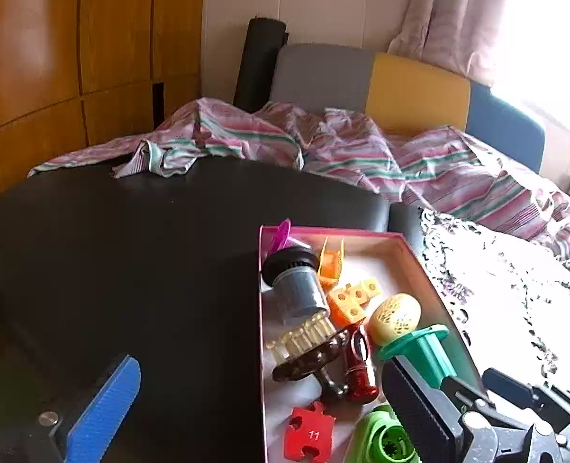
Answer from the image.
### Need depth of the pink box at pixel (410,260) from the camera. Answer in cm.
Approx. 33.5 cm

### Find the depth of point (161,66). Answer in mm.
Approx. 1062 mm

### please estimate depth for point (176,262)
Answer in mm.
Approx. 325 mm

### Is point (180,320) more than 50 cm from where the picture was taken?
No

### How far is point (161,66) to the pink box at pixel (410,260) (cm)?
Approx. 126.5 cm

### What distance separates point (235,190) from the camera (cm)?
Approx. 50.3 cm

